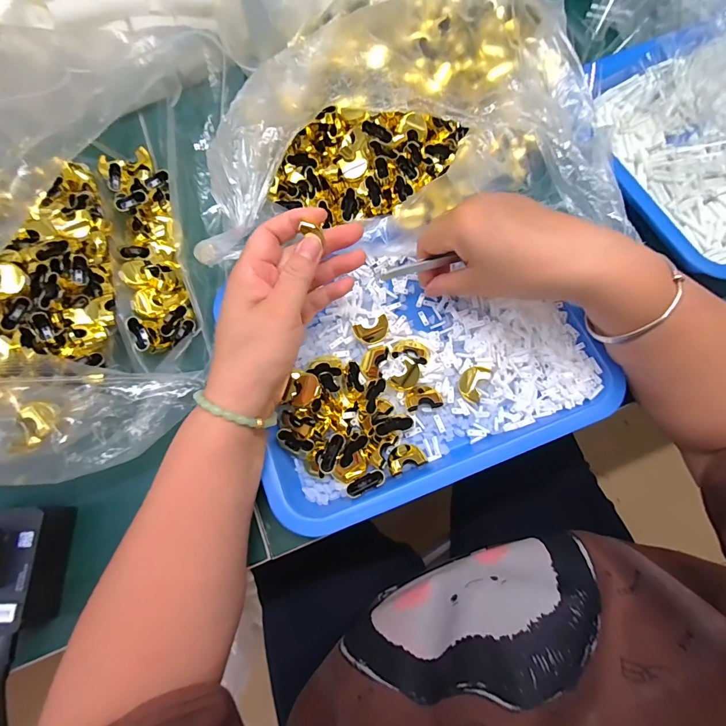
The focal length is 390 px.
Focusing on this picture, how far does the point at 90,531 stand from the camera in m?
0.310

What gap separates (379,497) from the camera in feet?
0.955

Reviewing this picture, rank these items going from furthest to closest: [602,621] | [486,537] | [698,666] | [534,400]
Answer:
[486,537]
[534,400]
[602,621]
[698,666]

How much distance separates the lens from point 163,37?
1.112 ft

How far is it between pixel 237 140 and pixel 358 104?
0.465 ft

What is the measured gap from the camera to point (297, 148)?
345 millimetres

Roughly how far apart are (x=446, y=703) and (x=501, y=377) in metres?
0.213

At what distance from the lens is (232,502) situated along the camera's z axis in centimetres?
24.8

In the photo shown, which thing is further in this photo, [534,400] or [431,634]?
[534,400]

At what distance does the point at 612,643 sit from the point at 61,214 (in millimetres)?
519

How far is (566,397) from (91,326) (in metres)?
0.389

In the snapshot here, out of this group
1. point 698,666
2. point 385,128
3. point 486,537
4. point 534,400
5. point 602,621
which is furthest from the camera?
point 486,537

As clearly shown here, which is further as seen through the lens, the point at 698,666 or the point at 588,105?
the point at 588,105

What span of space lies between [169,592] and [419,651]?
0.534 feet

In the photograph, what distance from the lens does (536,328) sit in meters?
0.319

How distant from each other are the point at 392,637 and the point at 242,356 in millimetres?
220

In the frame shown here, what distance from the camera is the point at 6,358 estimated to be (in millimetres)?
294

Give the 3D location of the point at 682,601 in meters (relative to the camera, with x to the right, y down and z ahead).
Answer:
(0.187, 0.140, 0.227)

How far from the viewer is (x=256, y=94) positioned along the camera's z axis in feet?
0.994

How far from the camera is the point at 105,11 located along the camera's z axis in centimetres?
35.3

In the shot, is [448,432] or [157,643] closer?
[157,643]

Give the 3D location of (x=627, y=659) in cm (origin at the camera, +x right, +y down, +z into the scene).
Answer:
(15.5, 17.3, 22.7)

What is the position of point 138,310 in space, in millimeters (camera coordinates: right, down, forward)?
(-194, -45, 335)
